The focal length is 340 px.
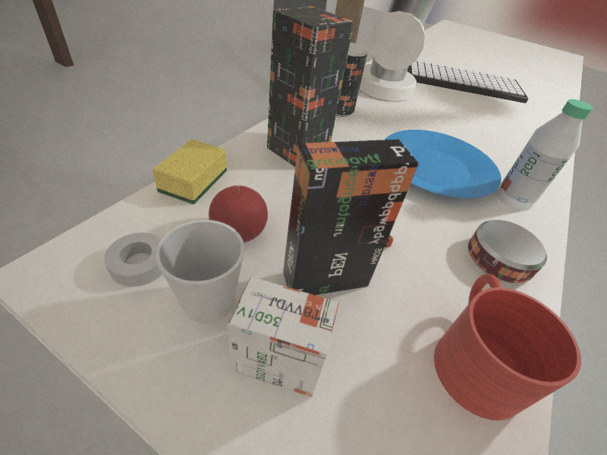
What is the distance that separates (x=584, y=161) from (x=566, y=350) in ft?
8.234

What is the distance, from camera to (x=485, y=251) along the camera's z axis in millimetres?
422

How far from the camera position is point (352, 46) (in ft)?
2.085

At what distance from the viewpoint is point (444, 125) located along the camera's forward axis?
72.2 centimetres

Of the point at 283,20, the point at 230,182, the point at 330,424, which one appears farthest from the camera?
the point at 230,182

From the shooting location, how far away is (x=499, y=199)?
1.812 feet

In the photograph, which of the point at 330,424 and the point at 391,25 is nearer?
the point at 330,424

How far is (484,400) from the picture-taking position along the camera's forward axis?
0.292 metres

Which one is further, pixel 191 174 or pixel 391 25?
pixel 391 25

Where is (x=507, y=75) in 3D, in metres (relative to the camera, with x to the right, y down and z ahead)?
(0.594, -0.443, 1.003)

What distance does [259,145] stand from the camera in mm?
585

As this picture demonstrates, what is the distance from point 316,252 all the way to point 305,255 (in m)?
0.011

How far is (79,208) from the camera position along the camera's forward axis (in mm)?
1403

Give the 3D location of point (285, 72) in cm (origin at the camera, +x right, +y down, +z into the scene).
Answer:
(-2.5, -21.3, 47.4)

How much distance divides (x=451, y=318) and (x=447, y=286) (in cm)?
4.5

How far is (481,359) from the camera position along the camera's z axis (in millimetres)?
275

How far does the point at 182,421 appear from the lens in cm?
28.0

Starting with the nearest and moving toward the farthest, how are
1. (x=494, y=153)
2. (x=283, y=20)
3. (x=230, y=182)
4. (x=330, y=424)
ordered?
1. (x=330, y=424)
2. (x=283, y=20)
3. (x=230, y=182)
4. (x=494, y=153)

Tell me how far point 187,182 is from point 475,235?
37.6cm

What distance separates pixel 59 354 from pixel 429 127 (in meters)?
0.700

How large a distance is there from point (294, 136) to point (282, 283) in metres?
0.240

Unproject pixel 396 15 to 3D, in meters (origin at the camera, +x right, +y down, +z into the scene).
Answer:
(0.181, -0.412, 0.670)

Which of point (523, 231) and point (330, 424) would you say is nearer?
point (330, 424)
